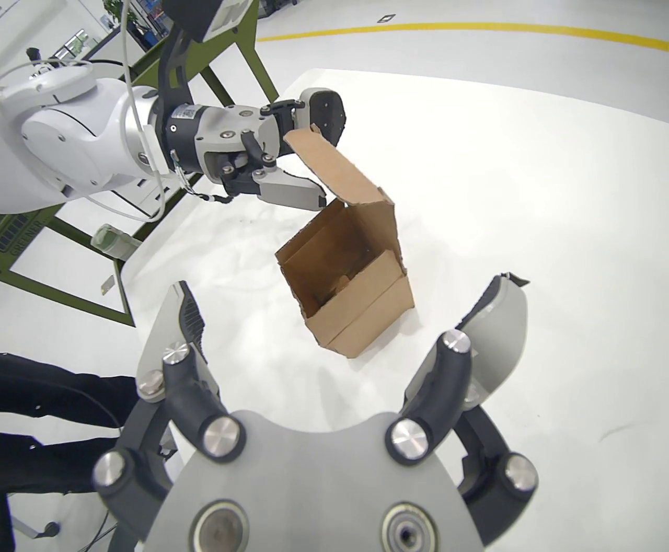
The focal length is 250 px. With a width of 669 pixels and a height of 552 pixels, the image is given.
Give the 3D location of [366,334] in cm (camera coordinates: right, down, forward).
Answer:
(3.6, 6.1, 22.0)

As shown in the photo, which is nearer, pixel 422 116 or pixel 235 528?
pixel 235 528

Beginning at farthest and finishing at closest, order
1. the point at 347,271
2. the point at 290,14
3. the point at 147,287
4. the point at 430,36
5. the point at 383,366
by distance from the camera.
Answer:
1. the point at 290,14
2. the point at 430,36
3. the point at 147,287
4. the point at 347,271
5. the point at 383,366

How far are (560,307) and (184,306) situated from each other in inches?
10.22

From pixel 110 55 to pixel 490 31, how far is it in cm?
202.3

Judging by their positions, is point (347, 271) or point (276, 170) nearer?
point (276, 170)

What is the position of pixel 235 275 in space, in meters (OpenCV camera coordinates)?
(-0.127, 0.015, 0.356)

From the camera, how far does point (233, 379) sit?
0.934 feet

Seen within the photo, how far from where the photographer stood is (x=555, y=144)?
240 mm

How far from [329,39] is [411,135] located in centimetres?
266.8

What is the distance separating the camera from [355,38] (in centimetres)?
198.8

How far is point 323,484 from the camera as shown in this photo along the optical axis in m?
0.05

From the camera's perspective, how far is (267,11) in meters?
3.45

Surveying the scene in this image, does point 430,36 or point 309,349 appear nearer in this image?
point 309,349

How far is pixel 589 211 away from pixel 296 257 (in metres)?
0.27

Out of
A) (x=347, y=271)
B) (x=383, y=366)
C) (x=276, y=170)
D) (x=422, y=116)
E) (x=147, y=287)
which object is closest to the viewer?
(x=276, y=170)

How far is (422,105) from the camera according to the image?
34.4 cm

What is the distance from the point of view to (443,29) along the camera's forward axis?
60.04 inches

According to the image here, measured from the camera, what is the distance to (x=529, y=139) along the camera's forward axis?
25.4cm

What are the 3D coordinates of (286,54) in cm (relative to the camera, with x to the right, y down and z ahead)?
(-39.1, -216.9, 247.9)

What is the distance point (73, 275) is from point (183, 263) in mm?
2441

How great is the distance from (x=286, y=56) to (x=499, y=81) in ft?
7.14

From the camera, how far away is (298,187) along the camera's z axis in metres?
0.17
